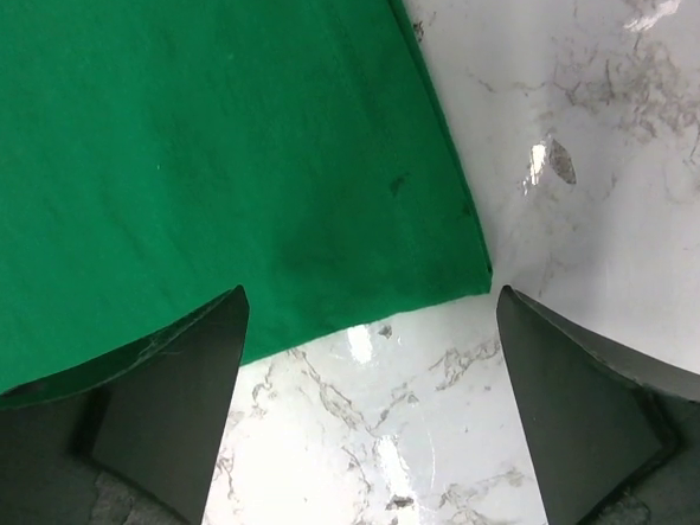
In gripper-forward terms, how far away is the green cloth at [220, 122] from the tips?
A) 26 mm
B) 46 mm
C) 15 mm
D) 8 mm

B) 46 mm

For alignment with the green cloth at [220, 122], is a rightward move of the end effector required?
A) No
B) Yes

A) No

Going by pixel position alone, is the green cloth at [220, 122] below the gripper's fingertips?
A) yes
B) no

B) no

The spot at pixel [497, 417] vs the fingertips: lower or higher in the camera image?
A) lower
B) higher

A) lower

